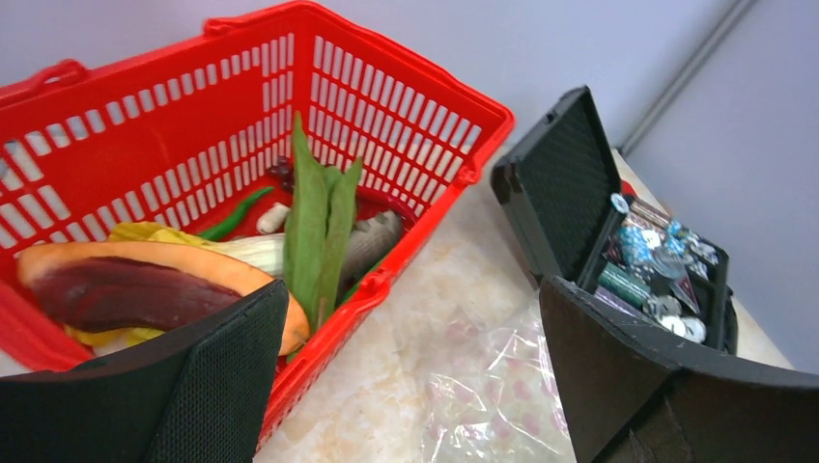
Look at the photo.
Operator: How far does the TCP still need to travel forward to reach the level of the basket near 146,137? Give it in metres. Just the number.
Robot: 0.256
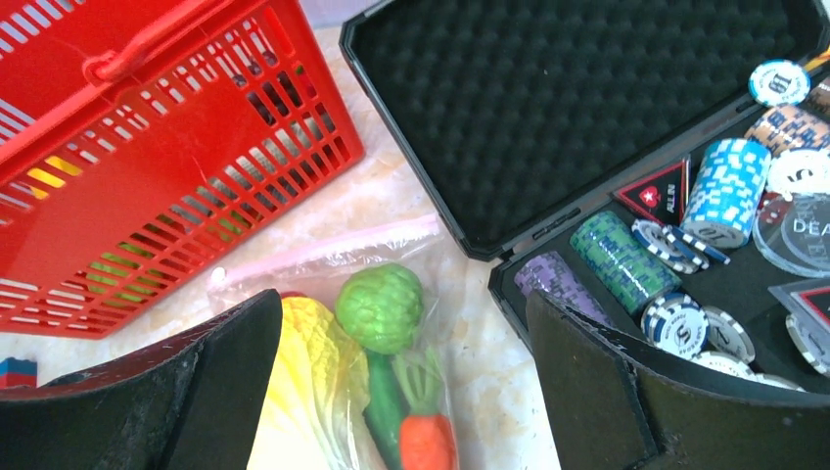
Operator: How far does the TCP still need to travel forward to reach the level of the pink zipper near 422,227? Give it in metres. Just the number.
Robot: 0.193
